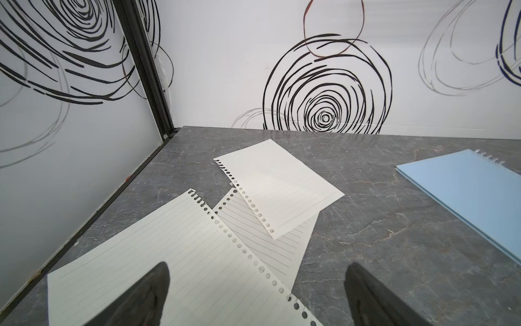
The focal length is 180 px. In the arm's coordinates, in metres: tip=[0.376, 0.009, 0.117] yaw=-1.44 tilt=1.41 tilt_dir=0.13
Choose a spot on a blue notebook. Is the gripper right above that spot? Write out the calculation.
Blue notebook: pixel (453, 184)
Spot straight below the gripper: below the image
Error right in the image: about 0.323 m
Error up in the image: about 0.181 m
Image right, in the arm's axes = (cos(yaw), sin(yaw)) = (cos(-1.44), sin(-1.44)) = (0.130, -0.991)
Image up, in the arm's axes = (-sin(yaw), cos(yaw)) = (0.991, 0.130)
Move = error right * image right + error up * image up = 0.323 * (0.130, -0.991) + 0.181 * (0.991, 0.130) = (0.221, -0.297) m
Target = tip + move = (0.376, 0.009) + (0.221, -0.297) = (0.597, -0.288) m
Length of the move = sqrt(0.221^2 + (-0.297)^2) = 0.370 m
Lined up (within 0.02 m)? 0.370 >= 0.02, so no
